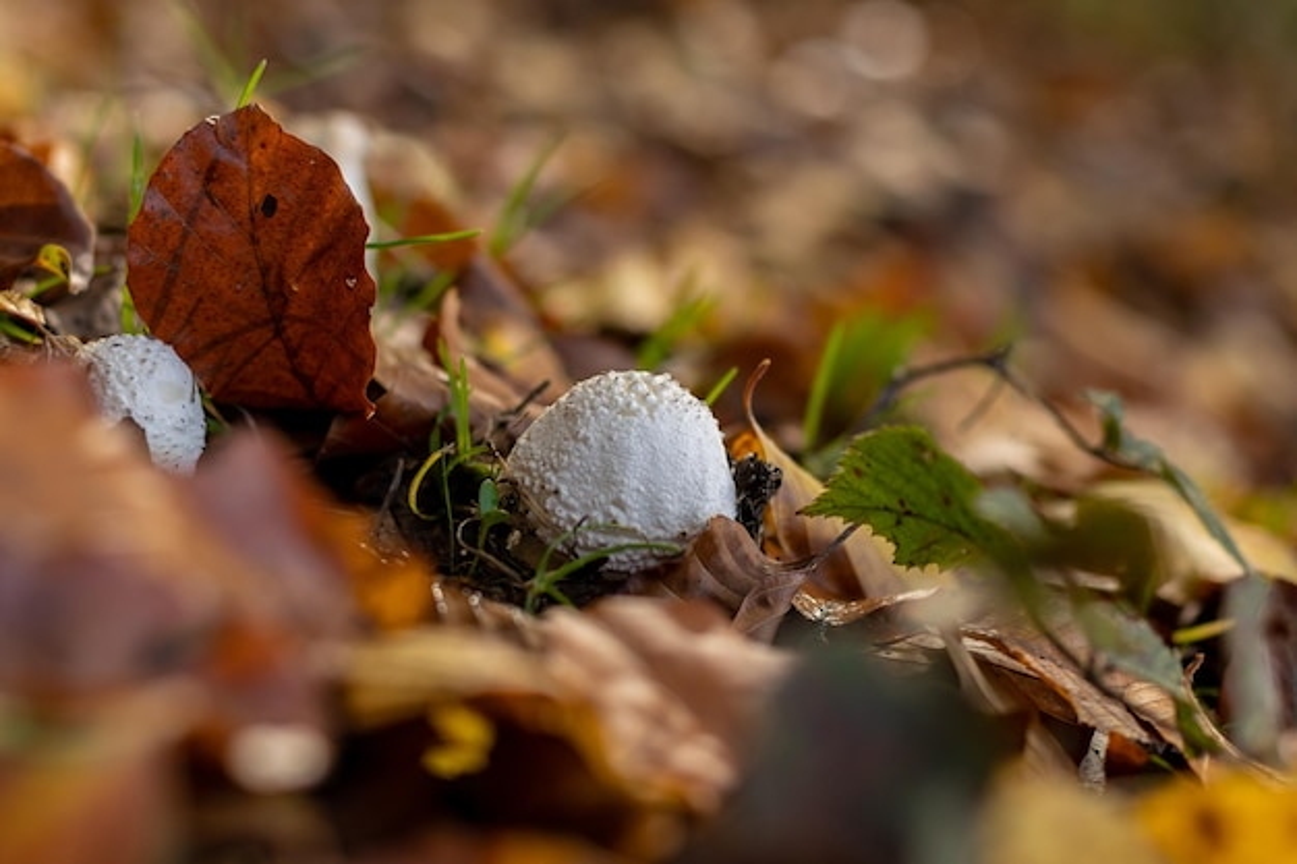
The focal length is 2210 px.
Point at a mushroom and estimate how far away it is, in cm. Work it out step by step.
Location: (624, 469)
Opposite edges: (506, 475), (728, 463)
Size in the image = √((728 − 506)² + (475 − 463)²) = 222 px
Actual size ≈ 3.9 cm
Distance = focal length × actual size ÷ size in the image = 2210 × 3.9 ÷ 222 = 38.8 cm
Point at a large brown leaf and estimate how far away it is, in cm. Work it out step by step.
Location: (257, 266)
Opposite edges: (199, 125), (315, 407)
Size in the image = √((315 − 199)² + (407 − 125)²) = 305 px
Actual size ≈ 5.5 cm
Distance = focal length × actual size ÷ size in the image = 2210 × 5.5 ÷ 305 = 39.9 cm
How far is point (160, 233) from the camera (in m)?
0.394
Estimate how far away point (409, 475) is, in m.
0.422
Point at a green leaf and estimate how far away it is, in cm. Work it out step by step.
Location: (912, 500)
Opposite edges: (840, 463), (1007, 552)
Size in the image = √((1007 − 840)² + (552 − 463)²) = 189 px
Actual size ≈ 3.4 cm
Distance = focal length × actual size ÷ size in the image = 2210 × 3.4 ÷ 189 = 39.8 cm
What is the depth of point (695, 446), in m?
0.392
